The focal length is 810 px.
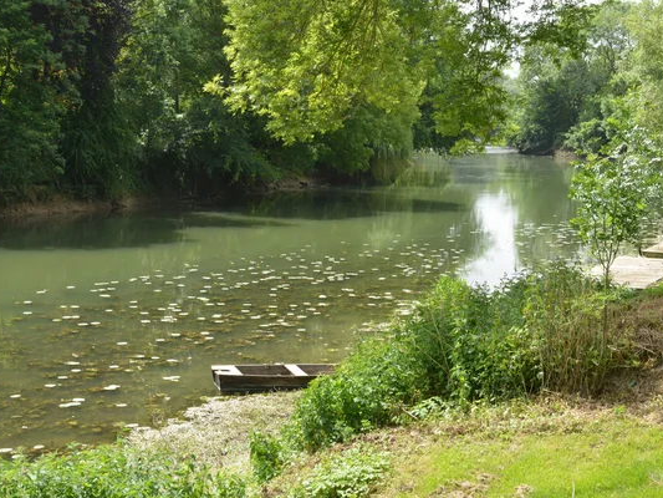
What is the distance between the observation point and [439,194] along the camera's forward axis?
142 ft

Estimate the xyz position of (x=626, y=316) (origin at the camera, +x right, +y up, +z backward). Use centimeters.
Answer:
(314, -72, -861)

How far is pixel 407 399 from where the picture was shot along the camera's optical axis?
8.18m

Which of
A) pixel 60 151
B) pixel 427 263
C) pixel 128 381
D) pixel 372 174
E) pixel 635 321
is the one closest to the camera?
pixel 635 321

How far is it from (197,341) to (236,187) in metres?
28.2

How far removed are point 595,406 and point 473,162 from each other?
7420cm

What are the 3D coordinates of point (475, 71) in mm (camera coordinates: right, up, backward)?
(2312, 2840, -12956)

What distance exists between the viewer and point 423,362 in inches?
332

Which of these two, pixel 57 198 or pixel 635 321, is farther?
pixel 57 198

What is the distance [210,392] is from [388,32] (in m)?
7.12

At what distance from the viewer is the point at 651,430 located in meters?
6.33

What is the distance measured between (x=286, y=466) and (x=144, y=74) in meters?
28.2

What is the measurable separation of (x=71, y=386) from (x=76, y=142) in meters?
21.8

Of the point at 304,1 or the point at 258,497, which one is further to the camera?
the point at 304,1

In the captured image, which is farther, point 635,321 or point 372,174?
point 372,174

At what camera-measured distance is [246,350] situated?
12992 mm

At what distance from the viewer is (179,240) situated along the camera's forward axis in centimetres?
2556

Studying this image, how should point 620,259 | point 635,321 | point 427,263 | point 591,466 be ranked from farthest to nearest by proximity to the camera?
point 427,263, point 620,259, point 635,321, point 591,466

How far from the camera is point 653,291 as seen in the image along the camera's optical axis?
11.3 metres

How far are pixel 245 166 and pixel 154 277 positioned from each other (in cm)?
1806

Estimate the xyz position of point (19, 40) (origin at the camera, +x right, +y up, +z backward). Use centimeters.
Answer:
(-1003, 669, -2605)

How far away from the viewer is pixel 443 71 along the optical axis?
42125 mm

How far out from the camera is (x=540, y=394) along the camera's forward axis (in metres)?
7.42
